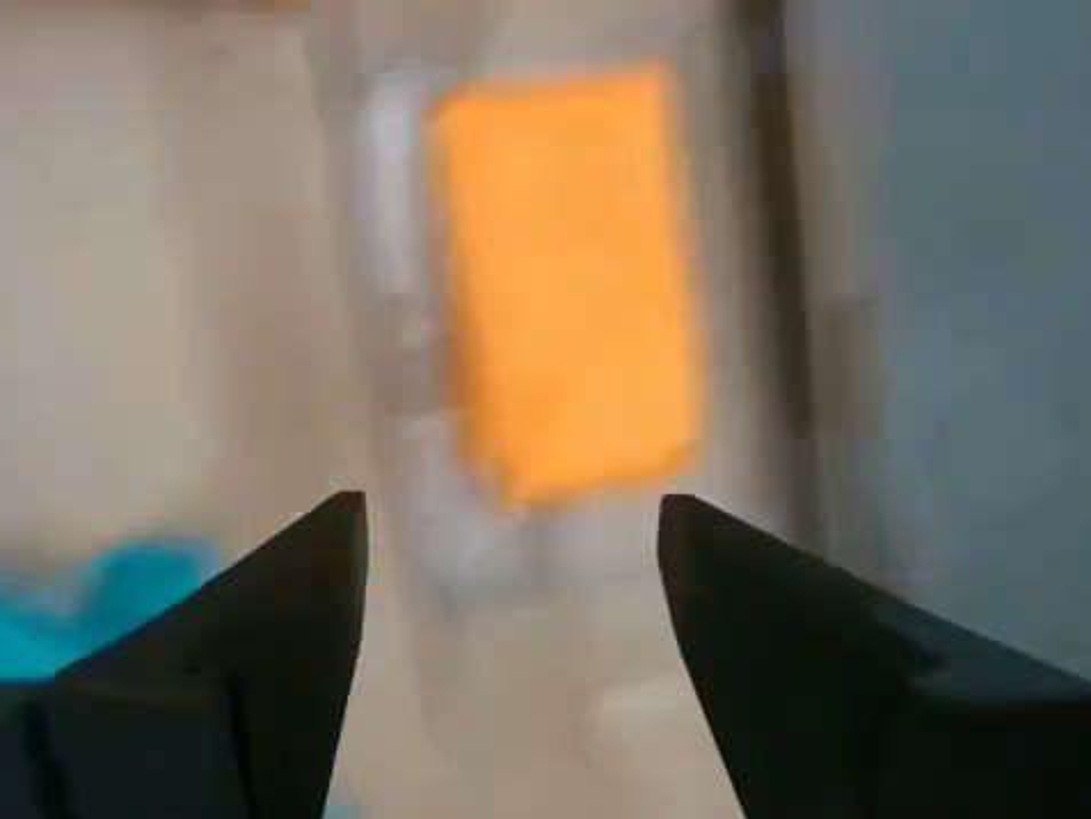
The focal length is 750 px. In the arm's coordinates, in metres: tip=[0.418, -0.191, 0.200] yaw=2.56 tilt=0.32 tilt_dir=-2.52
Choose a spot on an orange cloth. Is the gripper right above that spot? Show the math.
Orange cloth: pixel (556, 170)
Going straight down, the gripper lands at: (427, 430)
Gap right in the image ≈ 0.039 m
Gap up in the image ≈ 0.093 m
Image right, in the arm's axes = (cos(yaw), sin(yaw)) = (cos(2.56), sin(2.56)) = (-0.836, 0.549)
Image up, in the arm's axes = (-sin(yaw), cos(yaw)) = (-0.549, -0.836)
Move = gap right × image right + gap up × image up = 0.039 × (-0.836, 0.549) + 0.093 × (-0.549, -0.836) = (-0.084, -0.056) m
Target = tip + move = (0.418, -0.191) + (-0.084, -0.056) = (0.334, -0.247) m
Length of the move = √((-0.084)² + (-0.056)²) = 0.101 m
Lined up (within 0.02 m)? 0.101 ≥ 0.02, so no
